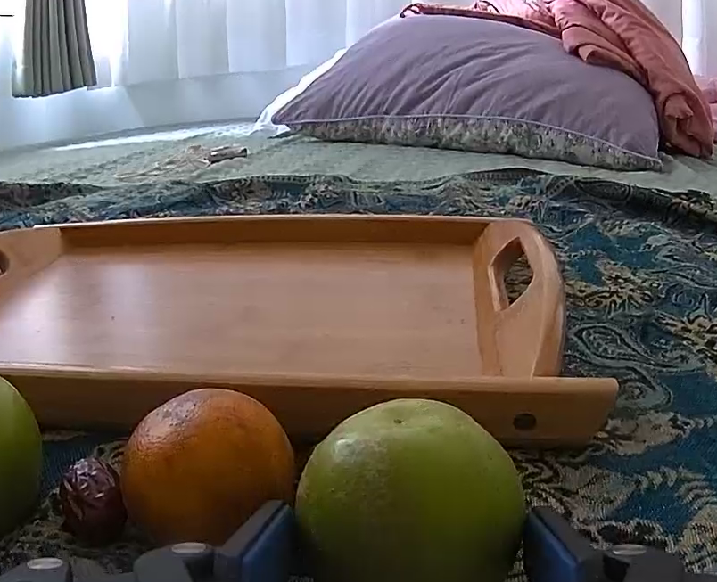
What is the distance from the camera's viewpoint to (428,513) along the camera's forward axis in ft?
0.387

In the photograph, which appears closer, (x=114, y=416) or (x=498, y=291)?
(x=114, y=416)

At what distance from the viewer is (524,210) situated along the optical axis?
0.582 metres

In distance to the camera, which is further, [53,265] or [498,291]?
[53,265]

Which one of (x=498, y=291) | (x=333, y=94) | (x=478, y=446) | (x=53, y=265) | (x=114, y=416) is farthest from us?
(x=333, y=94)

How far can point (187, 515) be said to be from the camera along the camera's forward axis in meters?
0.162

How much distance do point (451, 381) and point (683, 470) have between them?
0.277 feet

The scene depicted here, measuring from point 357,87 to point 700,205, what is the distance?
28.60 inches

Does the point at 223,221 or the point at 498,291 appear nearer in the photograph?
the point at 498,291

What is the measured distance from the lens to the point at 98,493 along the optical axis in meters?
0.178

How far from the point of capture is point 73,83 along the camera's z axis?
5.710ft

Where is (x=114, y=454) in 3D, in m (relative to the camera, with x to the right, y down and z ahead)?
(-0.087, 0.056, 0.220)

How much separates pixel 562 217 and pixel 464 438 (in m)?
0.443

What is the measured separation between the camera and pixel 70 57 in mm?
1707

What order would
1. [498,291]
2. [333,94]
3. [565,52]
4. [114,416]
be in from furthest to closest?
[333,94] > [565,52] > [498,291] > [114,416]

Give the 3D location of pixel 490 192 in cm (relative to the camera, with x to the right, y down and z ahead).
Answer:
(13.4, -10.3, 67.4)

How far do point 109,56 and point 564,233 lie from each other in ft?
5.705

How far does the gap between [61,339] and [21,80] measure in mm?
1669

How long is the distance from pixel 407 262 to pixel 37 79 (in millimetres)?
1676

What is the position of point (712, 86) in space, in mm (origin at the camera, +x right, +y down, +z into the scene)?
(786, -483, 1305)

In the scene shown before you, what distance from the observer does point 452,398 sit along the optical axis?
21.7 centimetres

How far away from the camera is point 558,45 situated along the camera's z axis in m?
1.080

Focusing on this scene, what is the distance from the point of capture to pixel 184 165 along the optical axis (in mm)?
969
